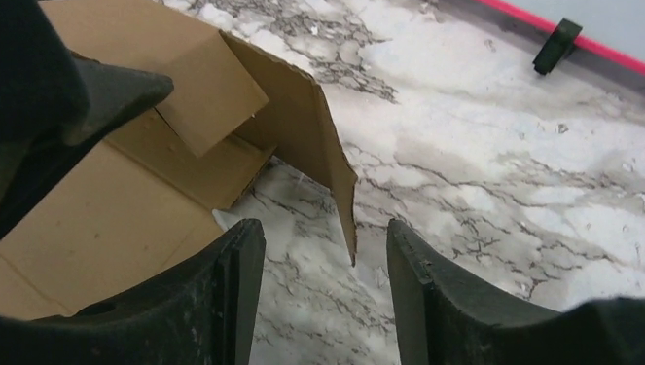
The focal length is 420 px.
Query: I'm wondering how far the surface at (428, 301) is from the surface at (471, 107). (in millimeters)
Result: It comes to 215 millimeters.
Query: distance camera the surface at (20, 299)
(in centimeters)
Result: It's 24.3 centimeters away.
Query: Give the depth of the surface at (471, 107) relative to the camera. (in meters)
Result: The surface at (471, 107) sits about 0.266 meters away.
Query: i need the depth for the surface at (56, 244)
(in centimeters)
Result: Approximately 25.7 centimeters.
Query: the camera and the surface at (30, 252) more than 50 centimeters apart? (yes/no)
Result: no
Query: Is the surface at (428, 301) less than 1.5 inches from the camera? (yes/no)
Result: no
